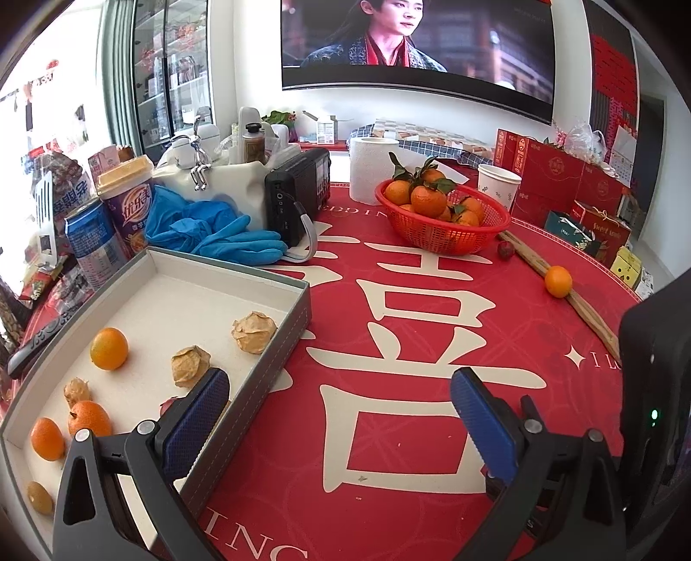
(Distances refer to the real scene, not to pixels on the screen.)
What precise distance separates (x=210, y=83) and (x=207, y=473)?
210.6 cm

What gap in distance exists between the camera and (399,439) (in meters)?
0.14

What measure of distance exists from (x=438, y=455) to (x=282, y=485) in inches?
3.56

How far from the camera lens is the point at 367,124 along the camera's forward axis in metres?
1.53

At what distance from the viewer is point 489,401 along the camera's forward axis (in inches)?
3.05

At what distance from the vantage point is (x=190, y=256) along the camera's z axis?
0.22 meters

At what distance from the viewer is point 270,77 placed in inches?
54.52

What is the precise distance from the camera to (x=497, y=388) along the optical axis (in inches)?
6.16

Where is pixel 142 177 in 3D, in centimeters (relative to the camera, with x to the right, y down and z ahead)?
(-23.0, -13.8, 22.4)

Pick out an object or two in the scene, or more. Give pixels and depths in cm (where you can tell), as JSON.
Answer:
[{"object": "red basket", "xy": [440, 241], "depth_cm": 25.9}, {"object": "wall screen", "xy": [418, 43]}, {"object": "grey tray", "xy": [297, 319], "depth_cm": 17.7}, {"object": "red tablecloth", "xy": [389, 302], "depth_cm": 22.6}]

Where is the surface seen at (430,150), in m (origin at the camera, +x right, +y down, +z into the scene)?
(0.517, -0.812, 1.273)

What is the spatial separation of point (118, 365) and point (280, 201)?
0.719ft

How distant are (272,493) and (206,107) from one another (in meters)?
2.17

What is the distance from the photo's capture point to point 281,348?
0.16 meters

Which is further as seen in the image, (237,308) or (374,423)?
(237,308)

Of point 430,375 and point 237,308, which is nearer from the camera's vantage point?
point 430,375

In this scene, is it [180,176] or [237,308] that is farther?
[180,176]

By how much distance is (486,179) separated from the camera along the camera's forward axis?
316 mm
